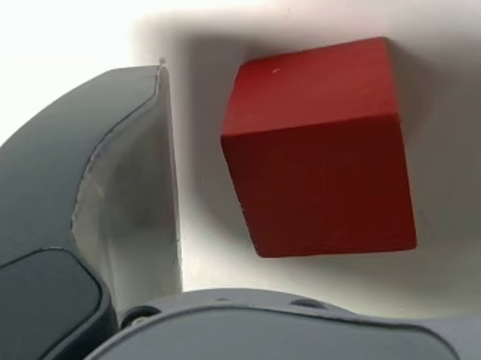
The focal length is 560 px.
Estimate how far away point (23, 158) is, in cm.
9.2
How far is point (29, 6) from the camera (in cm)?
17.1
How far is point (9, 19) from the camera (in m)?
0.176
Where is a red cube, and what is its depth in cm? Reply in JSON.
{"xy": [312, 135], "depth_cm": 12.1}
